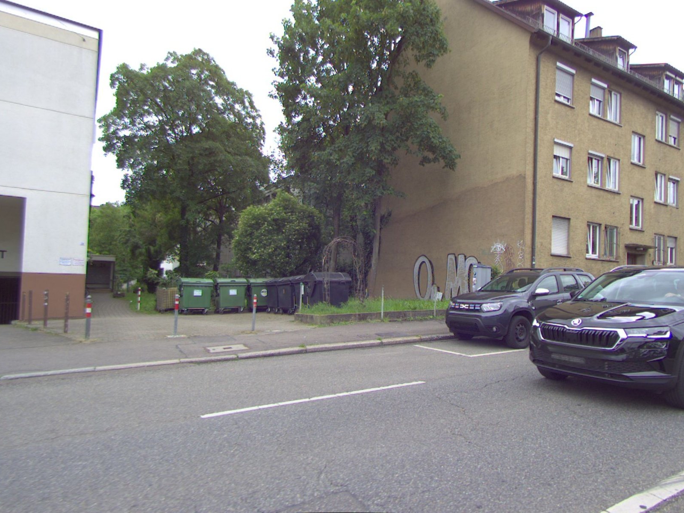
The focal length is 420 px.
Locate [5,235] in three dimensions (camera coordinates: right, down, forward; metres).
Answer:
(-13.46, -0.79, 17.03)

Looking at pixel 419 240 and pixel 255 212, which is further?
pixel 255 212

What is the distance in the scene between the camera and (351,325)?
35.7ft

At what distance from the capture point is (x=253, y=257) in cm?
2326

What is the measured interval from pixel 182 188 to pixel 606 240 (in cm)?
2459

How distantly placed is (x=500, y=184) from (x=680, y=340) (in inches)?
479

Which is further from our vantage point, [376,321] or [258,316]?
[258,316]

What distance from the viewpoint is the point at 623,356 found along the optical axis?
5071mm

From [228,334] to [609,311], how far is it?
7.18 metres

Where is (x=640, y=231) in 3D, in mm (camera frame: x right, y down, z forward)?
(13872, -1089, 19417)

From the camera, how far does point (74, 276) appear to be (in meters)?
15.0

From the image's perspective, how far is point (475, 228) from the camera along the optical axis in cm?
1696

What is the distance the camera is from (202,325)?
1110 cm

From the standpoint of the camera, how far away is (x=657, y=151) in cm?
2025

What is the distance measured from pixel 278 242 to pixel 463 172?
399 inches

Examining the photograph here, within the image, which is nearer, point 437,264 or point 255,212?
point 437,264

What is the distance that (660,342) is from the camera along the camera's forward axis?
195 inches

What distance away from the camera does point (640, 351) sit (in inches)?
188

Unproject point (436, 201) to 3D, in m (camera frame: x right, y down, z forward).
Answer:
(4.30, -2.37, 19.05)

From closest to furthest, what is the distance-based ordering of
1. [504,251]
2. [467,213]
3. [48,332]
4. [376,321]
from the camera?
[48,332] < [376,321] < [504,251] < [467,213]

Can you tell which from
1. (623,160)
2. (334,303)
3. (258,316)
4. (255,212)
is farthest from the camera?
(255,212)

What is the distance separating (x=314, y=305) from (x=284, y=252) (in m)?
11.2

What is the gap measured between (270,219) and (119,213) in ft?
204
